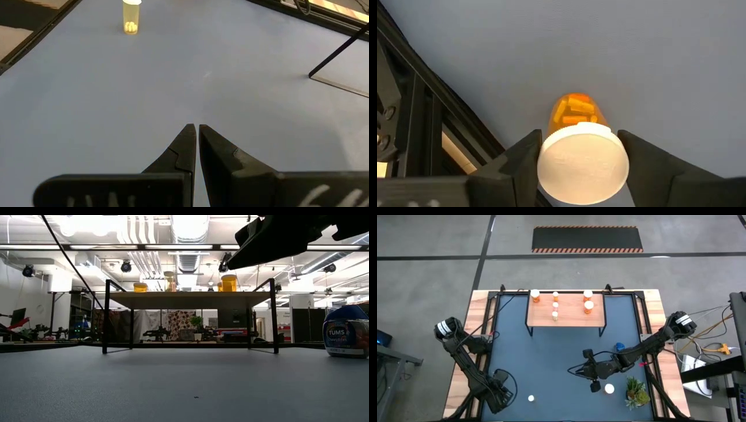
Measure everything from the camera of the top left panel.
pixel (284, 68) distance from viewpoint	363 millimetres
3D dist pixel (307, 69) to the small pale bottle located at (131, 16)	340 millimetres
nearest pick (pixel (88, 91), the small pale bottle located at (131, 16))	Pixel (88, 91)
